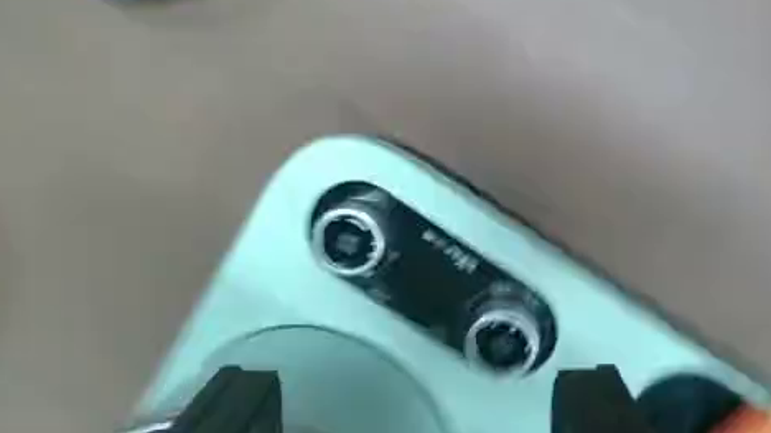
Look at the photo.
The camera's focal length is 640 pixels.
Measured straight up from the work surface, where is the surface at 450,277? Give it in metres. 0.055 m
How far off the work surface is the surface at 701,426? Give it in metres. 0.055 m
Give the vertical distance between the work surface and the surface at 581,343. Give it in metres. 0.055 m
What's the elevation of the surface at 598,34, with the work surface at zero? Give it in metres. 0.000 m
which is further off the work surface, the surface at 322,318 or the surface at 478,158 the surface at 322,318
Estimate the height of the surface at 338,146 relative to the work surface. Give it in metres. 0.054 m
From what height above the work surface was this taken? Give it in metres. 0.346 m
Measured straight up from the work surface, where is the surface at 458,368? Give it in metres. 0.055 m
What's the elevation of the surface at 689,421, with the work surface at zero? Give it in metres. 0.055 m
